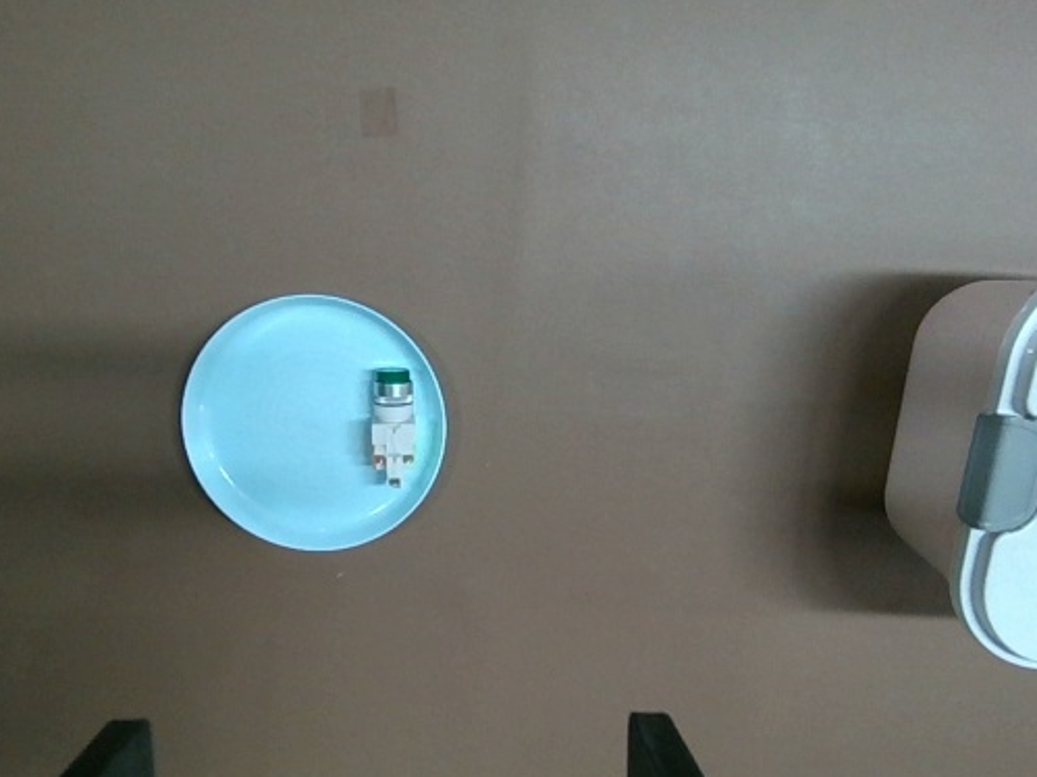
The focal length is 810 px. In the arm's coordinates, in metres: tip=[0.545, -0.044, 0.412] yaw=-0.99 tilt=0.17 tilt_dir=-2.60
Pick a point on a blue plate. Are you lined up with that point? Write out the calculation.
Blue plate: at (262, 451)
Where the gripper would land: (433, 369)
Gap right in the image ≈ -0.125 m
Gap up in the image ≈ -0.060 m
Image right, in the arm's axes = (cos(yaw), sin(yaw)) = (cos(-0.99), sin(-0.99)) = (0.549, -0.836)
Image up, in the arm's axes = (-sin(yaw), cos(yaw)) = (0.836, 0.549)
Move = gap right · image right + gap up · image up = -0.125 · (0.549, -0.836) + (-0.060) · (0.836, 0.549) = (-0.119, 0.072) m
Target = tip + move = (0.545, -0.044) + (-0.119, 0.072) = (0.426, 0.028) m
Length of the move = √((-0.119)² + 0.072²) = 0.139 m
Lined up (within 0.02 m)? 0.139 ≥ 0.02, so no
